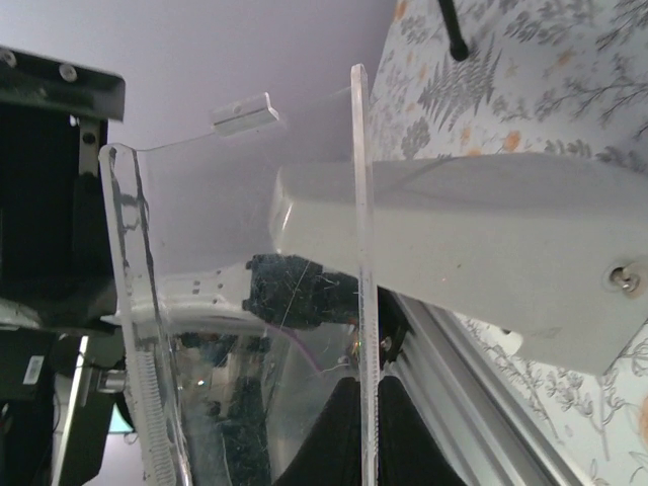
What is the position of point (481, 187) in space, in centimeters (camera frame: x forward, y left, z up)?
(19.8, -7.4, 2.6)

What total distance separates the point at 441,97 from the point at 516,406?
0.328 m

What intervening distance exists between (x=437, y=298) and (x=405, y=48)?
19.36 inches

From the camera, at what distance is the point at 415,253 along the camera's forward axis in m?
0.188

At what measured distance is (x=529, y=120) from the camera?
32.8 cm

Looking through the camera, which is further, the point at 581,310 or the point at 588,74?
the point at 588,74

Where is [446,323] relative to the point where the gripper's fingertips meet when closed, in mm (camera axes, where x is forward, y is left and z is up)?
(303, -103, -41)

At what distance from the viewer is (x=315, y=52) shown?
0.694 meters

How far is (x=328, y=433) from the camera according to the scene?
6.7cm

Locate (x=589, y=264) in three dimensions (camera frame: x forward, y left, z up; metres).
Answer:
(0.196, -0.127, -0.010)

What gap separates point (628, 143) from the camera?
24.1 cm

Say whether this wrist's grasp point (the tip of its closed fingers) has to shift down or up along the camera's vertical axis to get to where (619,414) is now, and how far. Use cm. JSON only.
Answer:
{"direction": "down", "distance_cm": 6.0}

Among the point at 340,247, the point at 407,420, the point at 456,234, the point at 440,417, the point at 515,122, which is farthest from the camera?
the point at 440,417

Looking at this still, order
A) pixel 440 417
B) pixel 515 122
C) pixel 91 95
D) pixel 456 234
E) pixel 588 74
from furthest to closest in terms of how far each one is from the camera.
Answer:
pixel 440 417 → pixel 515 122 → pixel 588 74 → pixel 91 95 → pixel 456 234

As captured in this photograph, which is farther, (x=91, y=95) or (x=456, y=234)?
(x=91, y=95)

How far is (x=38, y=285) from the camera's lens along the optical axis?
20.2cm

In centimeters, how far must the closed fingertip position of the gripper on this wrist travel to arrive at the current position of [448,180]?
13.3

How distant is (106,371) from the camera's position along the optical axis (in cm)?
94.6

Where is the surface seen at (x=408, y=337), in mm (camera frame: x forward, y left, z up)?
(462, -92, -102)

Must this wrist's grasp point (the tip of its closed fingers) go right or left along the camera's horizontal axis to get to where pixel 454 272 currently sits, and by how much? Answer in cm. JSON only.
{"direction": "right", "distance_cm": 4.8}

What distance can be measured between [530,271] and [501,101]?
0.226m

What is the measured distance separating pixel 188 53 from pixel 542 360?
0.648 meters

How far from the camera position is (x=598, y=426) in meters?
0.234

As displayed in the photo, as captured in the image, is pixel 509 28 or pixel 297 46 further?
pixel 297 46

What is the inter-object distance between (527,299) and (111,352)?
3.023 feet

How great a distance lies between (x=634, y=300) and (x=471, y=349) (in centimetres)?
16.5

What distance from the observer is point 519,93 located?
0.344 meters
